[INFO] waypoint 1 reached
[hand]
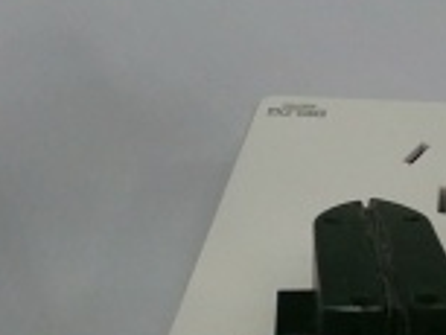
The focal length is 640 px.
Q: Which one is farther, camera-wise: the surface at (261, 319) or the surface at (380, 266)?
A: surface at (261, 319)
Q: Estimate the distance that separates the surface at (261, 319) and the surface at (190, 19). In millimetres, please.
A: 164
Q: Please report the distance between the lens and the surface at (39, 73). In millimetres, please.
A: 243
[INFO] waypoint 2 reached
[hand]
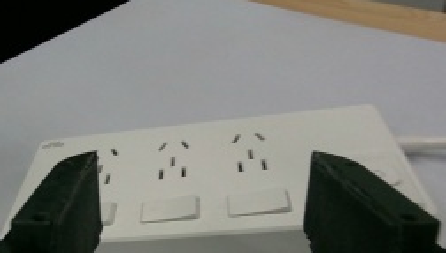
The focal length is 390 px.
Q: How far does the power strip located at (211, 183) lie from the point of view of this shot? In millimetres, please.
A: 203
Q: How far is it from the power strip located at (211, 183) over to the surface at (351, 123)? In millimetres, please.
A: 88
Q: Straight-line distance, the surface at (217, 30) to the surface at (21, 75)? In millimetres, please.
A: 205
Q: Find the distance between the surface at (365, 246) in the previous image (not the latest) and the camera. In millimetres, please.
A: 91
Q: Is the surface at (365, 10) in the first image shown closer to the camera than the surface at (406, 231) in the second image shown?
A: no
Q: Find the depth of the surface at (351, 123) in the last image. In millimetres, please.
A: 230
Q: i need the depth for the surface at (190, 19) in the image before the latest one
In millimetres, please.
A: 255
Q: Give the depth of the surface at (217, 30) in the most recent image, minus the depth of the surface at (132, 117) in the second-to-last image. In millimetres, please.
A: 186
